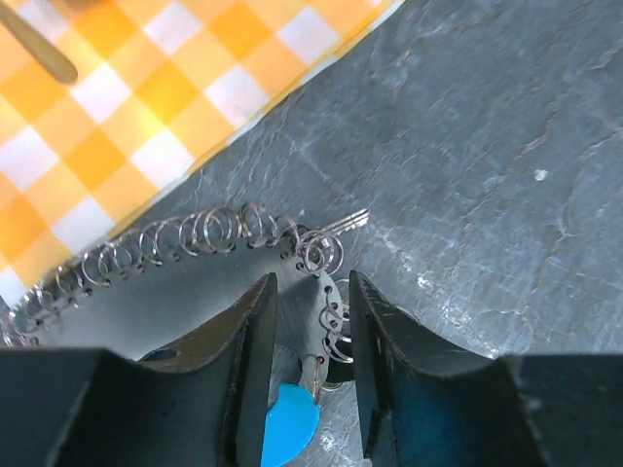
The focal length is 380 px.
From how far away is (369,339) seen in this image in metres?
0.087

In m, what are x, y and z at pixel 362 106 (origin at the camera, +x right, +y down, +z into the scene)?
(0.025, -0.071, 0.210)

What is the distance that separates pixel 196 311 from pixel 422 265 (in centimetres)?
12.2

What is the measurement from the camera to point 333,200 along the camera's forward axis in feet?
0.675

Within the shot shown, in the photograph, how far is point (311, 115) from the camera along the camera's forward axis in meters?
0.208

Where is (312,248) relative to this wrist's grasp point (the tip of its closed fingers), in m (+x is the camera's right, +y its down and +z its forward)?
(-0.001, -0.012, 0.054)

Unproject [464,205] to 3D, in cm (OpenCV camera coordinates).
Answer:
(8.1, -1.6, 20.9)

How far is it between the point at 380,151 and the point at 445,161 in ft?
0.121

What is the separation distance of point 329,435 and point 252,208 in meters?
0.125

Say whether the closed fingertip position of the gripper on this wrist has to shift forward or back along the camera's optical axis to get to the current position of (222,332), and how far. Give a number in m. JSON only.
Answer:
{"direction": "back", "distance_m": 0.060}

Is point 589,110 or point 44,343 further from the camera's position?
point 589,110

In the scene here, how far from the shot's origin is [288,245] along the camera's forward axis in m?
0.203

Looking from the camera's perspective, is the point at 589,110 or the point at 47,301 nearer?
the point at 47,301

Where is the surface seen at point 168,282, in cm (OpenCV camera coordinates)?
(-7.7, 2.5, 19.8)

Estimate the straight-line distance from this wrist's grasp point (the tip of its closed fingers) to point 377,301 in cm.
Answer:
3.9

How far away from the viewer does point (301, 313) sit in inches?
7.89

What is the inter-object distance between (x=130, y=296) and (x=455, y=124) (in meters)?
0.198

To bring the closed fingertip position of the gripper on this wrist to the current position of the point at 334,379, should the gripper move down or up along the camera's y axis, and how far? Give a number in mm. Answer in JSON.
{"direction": "down", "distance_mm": 55}

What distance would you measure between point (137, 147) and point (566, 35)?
0.248 m

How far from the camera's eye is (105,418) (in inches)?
1.22

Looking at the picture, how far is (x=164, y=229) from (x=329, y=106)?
110 mm

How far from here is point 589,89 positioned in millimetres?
218

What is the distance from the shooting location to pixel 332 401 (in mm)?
199

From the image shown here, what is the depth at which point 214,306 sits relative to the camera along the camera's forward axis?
0.651 ft
